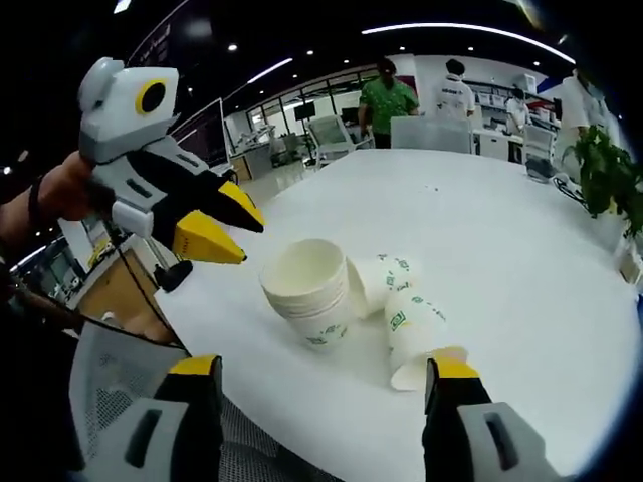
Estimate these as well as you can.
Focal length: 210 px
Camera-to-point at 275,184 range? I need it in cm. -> 334.3 centimetres from the camera.
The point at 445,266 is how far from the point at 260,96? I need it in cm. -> Roughly 595.2 centimetres.
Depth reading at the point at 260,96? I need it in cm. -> 417.9 centimetres from the camera.
